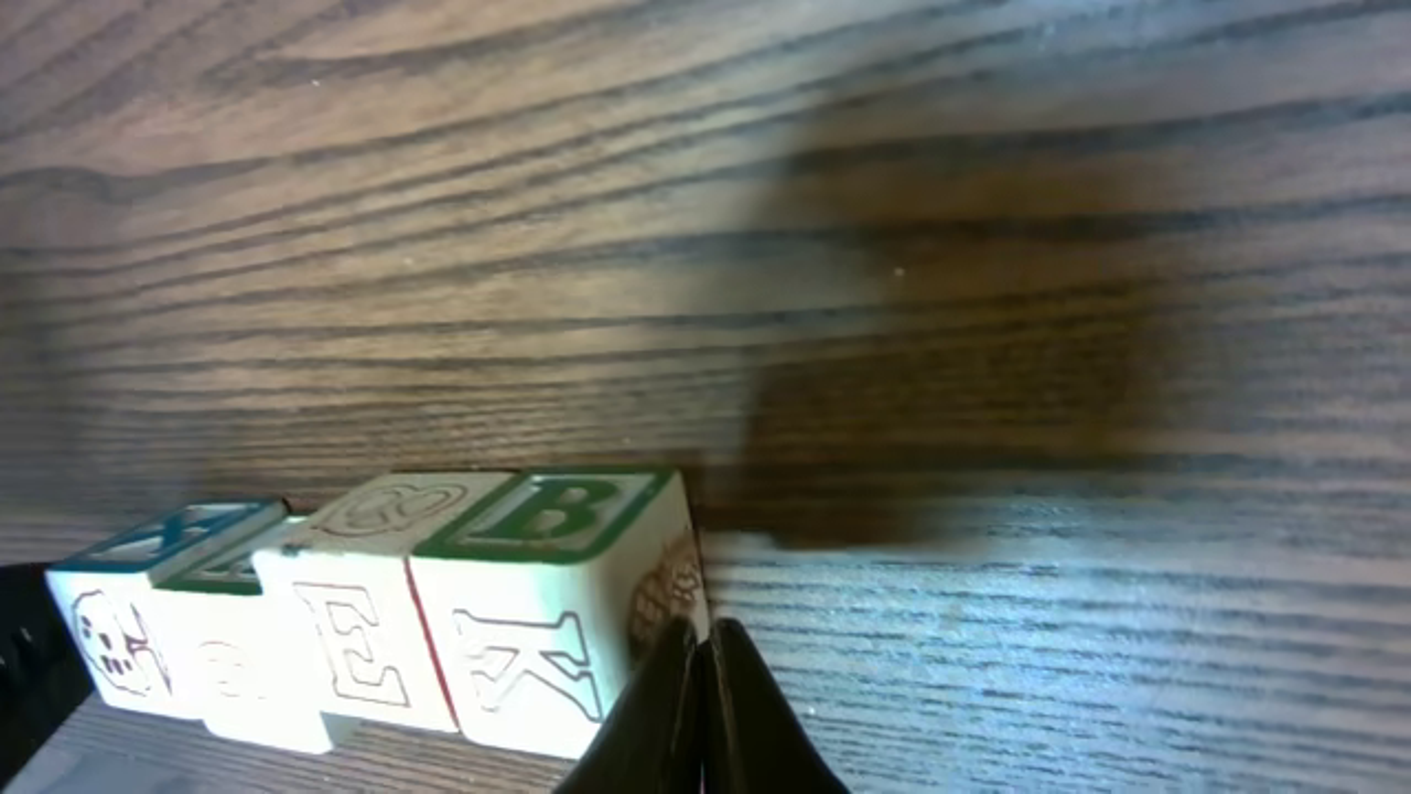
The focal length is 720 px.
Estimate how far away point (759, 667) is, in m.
0.077
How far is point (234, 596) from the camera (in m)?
0.112
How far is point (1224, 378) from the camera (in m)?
0.082
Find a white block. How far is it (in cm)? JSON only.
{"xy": [556, 576], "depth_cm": 8.6}
